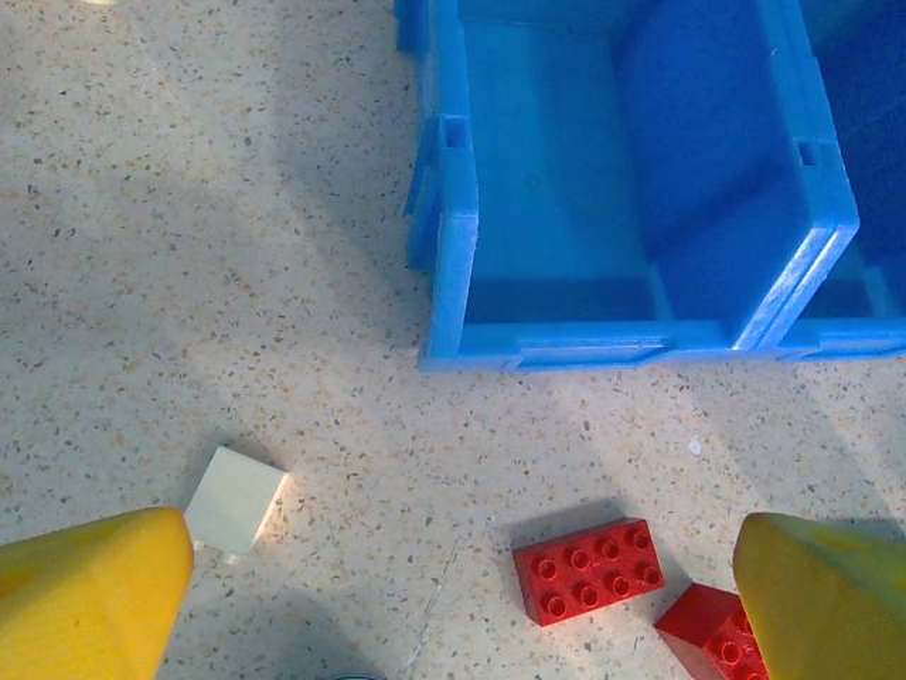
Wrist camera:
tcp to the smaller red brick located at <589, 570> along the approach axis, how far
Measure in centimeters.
10.9 cm
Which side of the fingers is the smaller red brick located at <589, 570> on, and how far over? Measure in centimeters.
5.9 cm to the right
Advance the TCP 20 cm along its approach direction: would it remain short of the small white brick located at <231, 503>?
no
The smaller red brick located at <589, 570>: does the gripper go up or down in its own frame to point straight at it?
down
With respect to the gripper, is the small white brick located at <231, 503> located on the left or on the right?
left
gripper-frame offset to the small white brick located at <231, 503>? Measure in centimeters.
9.7 cm to the left, then 9.5 cm down, then 10.6 cm forward
